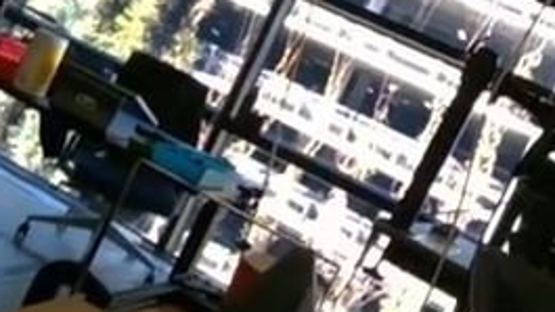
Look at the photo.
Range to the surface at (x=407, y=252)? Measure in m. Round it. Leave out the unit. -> 1.3
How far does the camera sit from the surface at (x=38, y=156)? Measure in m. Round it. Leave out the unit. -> 3.6
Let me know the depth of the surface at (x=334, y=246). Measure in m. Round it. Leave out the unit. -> 3.3
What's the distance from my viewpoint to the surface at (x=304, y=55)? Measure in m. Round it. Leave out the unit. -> 3.4
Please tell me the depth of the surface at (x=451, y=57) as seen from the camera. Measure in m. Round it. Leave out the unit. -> 3.2
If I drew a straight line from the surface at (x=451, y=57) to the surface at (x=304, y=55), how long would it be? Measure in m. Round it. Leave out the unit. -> 0.7
